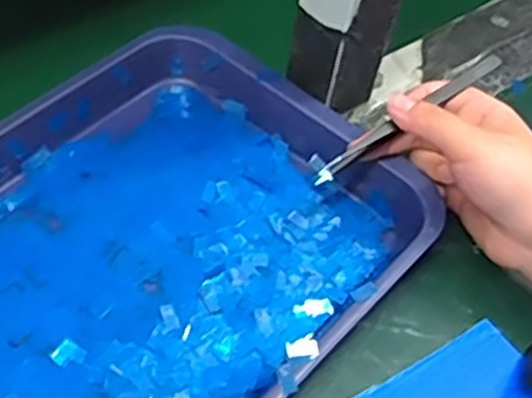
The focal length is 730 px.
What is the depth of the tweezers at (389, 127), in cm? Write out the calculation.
Edge pixels: (314, 178), (498, 56)
Physical size across the view ≈ 12.1 cm
Size in pixels = √((498 - 314)² + (178 - 56)²) = 221 px
Depth = focal length × physical size / size in pixels = 730 × 12.1 / 221 = 40.0 cm
